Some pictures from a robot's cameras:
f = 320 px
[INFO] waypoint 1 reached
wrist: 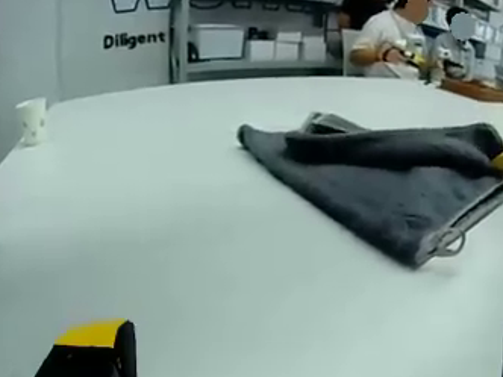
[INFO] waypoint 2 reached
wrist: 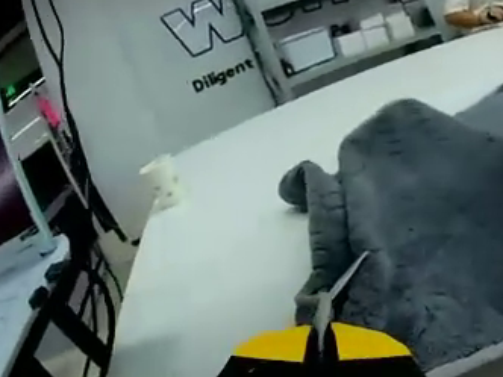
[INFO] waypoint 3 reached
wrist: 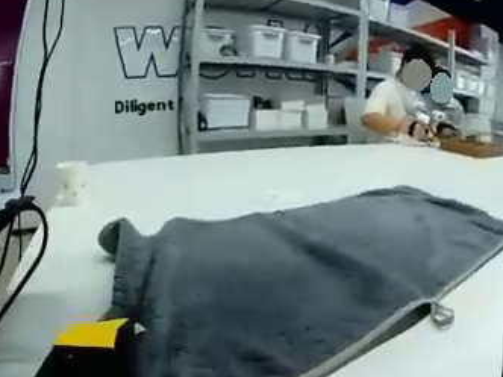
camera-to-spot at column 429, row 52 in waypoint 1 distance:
62.2 inches
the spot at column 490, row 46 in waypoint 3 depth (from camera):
151.6 inches
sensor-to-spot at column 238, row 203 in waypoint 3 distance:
25.0 inches
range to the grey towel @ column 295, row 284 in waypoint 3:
13.5 inches
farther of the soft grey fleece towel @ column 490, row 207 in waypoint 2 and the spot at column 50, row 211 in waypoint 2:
The spot at column 50, row 211 in waypoint 2
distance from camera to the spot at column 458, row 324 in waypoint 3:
9.7 inches
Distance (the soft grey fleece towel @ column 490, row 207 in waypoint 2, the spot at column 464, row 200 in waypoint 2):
0.9 inches
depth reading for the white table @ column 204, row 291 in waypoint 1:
9.2 inches
